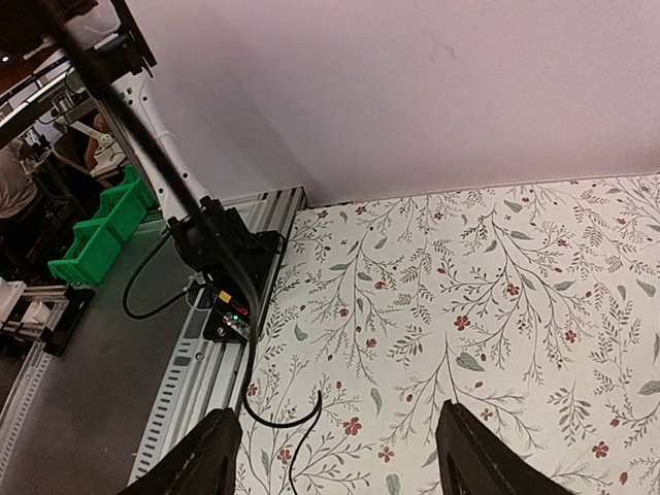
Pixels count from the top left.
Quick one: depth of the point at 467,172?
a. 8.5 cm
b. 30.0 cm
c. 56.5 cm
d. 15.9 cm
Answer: c
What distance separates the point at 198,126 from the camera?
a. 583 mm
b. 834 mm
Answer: a
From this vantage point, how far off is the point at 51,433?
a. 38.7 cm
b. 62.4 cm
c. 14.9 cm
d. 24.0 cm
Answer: a
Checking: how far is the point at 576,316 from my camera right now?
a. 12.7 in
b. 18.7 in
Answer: a
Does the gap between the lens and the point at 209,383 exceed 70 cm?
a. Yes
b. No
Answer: b
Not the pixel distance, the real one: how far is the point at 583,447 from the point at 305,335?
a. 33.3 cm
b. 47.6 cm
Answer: a
